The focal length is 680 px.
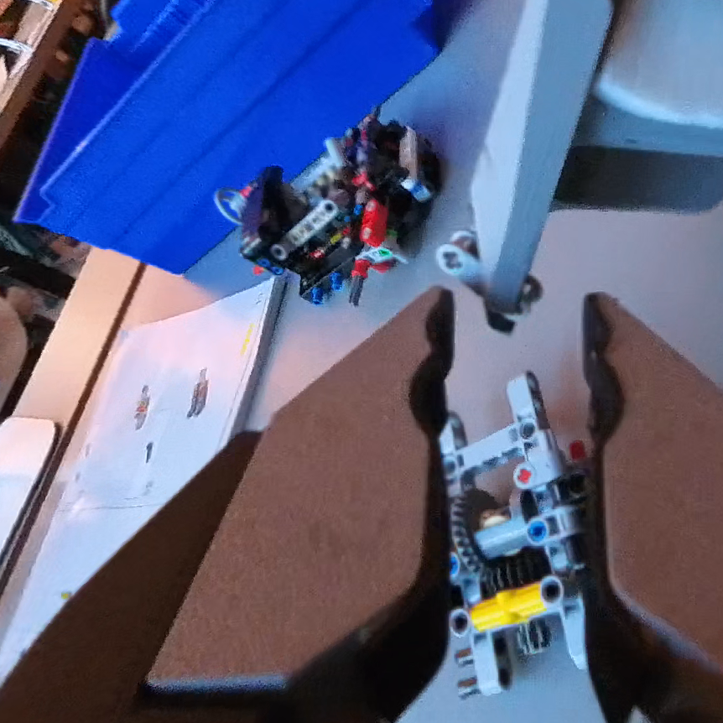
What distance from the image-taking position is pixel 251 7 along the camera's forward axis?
36.5 cm

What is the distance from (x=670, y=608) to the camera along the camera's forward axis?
0.064 metres

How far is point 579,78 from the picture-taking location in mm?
122

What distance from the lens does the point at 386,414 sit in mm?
99

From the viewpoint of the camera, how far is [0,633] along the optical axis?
0.514 m

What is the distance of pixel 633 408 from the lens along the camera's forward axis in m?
0.091

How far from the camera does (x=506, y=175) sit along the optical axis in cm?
13.1

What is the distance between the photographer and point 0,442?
69.4 centimetres

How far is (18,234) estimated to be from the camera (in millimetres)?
2614
